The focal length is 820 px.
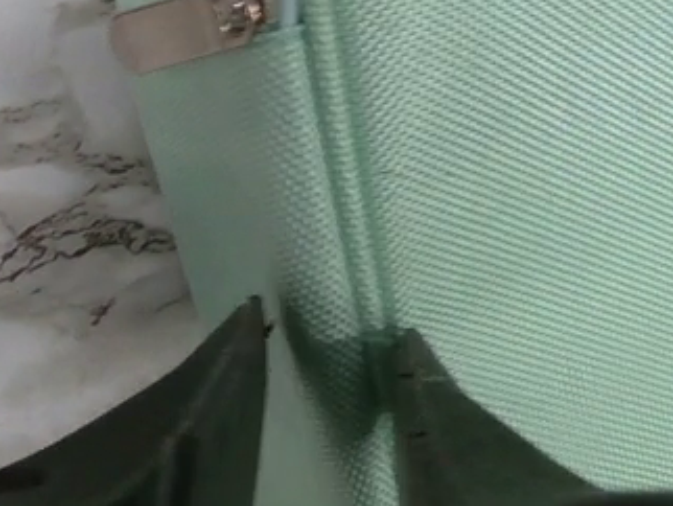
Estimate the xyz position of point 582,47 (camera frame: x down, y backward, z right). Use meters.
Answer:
(-0.036, -0.140, 0.043)

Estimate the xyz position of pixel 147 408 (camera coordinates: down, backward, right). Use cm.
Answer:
(1.9, -10.3, -2.4)

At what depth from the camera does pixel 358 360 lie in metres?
0.133

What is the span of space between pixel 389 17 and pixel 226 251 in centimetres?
5.6

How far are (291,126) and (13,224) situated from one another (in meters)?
0.097

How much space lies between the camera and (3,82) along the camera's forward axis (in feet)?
0.609

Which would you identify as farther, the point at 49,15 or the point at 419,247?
the point at 49,15

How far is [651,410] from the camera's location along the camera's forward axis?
0.534 ft

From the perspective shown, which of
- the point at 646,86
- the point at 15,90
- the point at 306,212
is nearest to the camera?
the point at 306,212

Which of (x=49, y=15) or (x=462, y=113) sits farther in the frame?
(x=49, y=15)

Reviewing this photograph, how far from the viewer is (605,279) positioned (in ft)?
0.497

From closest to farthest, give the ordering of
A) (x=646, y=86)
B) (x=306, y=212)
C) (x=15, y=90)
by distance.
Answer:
(x=306, y=212) < (x=646, y=86) < (x=15, y=90)

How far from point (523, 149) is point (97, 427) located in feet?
0.272

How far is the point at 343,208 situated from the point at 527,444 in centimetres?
5.0

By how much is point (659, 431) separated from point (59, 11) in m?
0.160

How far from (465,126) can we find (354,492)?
0.209ft

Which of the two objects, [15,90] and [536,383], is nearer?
[536,383]

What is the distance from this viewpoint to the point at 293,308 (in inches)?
5.31

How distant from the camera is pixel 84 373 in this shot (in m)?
0.205

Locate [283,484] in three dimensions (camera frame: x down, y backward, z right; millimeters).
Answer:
(46, -165, -11)

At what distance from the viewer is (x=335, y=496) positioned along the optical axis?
0.142 meters

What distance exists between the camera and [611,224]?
0.149 meters

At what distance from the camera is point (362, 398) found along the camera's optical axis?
13.5 cm
